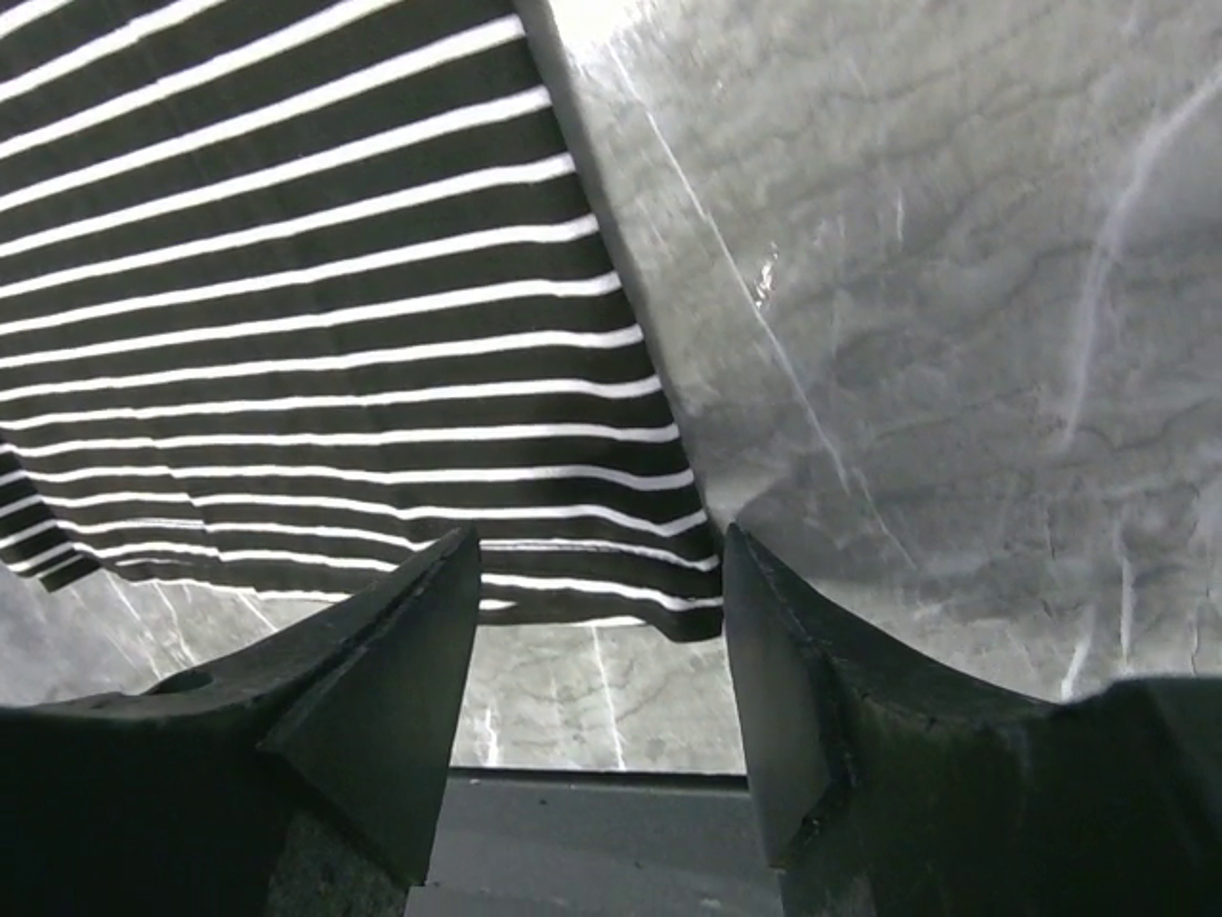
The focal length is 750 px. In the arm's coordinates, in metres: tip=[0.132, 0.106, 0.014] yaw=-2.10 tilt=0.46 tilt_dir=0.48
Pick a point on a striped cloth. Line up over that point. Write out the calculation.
Striped cloth: at (316, 316)
Going straight down, the gripper lands at: (620, 515)
Gap right in the picture ≈ -0.071 m
Gap up in the picture ≈ 0.033 m
Picture right, in the arm's axes = (cos(yaw), sin(yaw)) = (cos(-2.10), sin(-2.10)) = (-0.505, -0.863)
Picture up, in the arm's axes = (-sin(yaw), cos(yaw)) = (0.863, -0.505)
Move = gap right × picture right + gap up × picture up = -0.071 × (-0.505, -0.863) + 0.033 × (0.863, -0.505) = (0.064, 0.045) m
Goal = tip + move = (0.132, 0.106) + (0.064, 0.045) = (0.196, 0.151) m
Length of the move = √(0.064² + 0.045²) = 0.078 m
Lined up before the move (within 0.02 m)? 0.078 ≥ 0.02, so no
